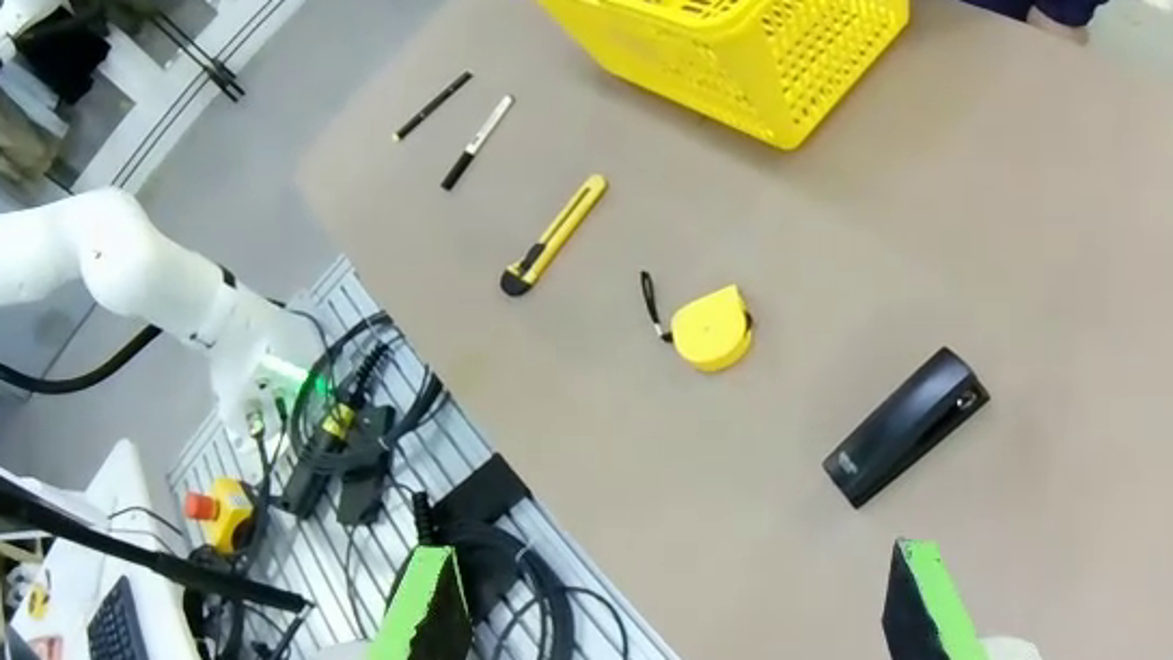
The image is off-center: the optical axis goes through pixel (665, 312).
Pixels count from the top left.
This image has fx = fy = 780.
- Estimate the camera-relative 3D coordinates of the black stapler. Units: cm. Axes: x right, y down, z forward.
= (17.5, 4.9, 46.5)
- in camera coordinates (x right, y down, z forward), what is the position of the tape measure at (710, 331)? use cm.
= (3.4, 1.2, 59.5)
